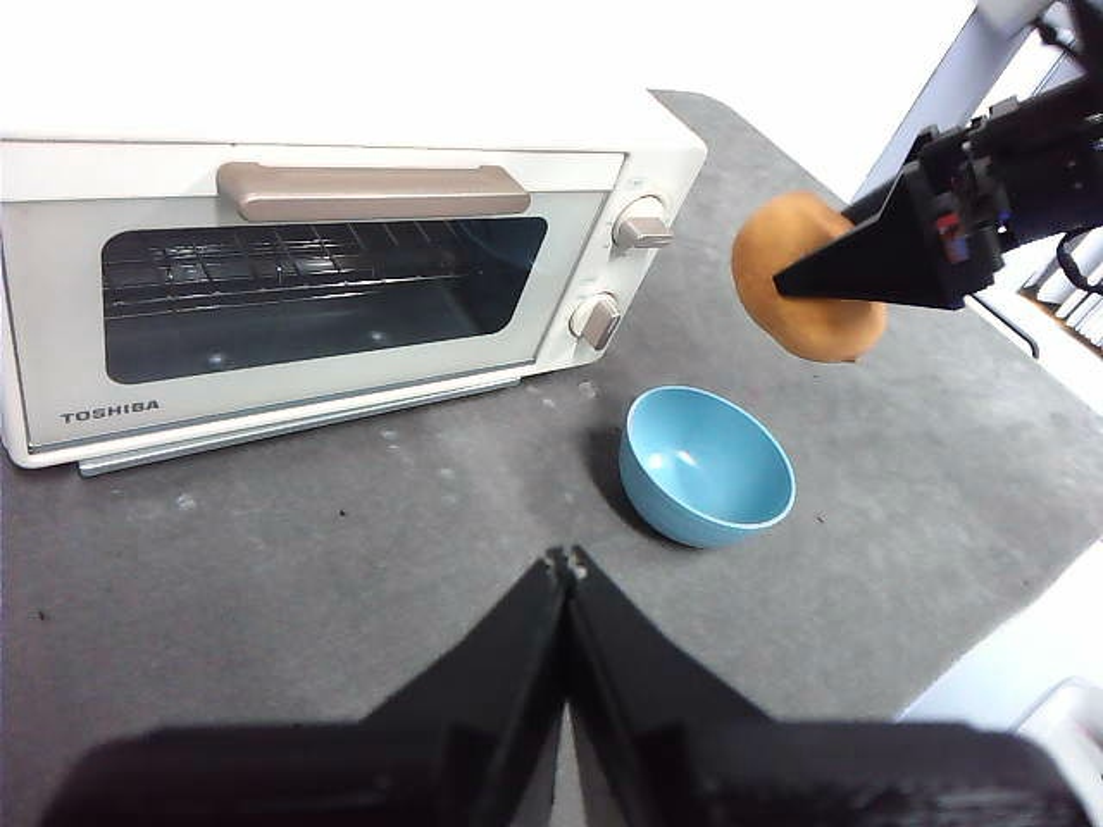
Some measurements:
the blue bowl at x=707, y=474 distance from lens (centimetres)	55.7
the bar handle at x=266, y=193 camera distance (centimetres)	30.1
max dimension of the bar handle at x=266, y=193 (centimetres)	13.4
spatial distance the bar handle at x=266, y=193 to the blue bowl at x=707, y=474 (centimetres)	35.9
